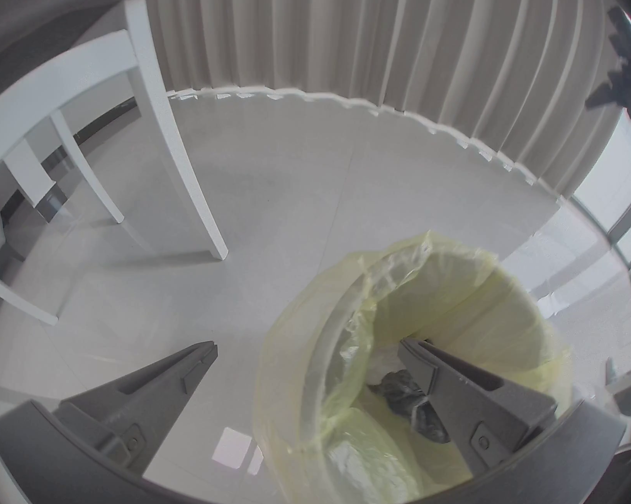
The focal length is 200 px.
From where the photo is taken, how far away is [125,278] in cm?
34.1

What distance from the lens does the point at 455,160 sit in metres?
0.78

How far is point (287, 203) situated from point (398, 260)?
0.41 metres

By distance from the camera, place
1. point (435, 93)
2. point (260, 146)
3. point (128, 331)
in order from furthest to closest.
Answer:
point (435, 93), point (260, 146), point (128, 331)

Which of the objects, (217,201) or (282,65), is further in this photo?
(282,65)

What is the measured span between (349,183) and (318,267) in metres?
0.30

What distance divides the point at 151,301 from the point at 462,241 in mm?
801

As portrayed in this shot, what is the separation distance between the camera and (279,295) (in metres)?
0.38

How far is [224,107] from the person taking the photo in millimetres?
911

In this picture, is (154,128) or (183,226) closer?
(154,128)

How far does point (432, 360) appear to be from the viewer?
6.7 cm

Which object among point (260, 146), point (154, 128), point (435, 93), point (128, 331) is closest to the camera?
point (154, 128)

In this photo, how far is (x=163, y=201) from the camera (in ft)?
1.56

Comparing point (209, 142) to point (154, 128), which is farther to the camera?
point (209, 142)

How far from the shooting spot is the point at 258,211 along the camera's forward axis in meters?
0.48

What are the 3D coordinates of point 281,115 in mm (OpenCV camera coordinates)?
(-156, -660, 838)

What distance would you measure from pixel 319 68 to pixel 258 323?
1292 millimetres

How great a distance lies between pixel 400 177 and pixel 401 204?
13.8 cm

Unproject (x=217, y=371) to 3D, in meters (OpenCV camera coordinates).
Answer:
(-0.163, 0.206, 0.287)

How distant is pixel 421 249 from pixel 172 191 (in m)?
0.65

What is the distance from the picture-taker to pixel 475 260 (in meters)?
0.16

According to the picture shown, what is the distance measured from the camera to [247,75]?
3.153ft

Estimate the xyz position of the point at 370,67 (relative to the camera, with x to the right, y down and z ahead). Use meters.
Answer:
(0.322, -1.012, 0.830)
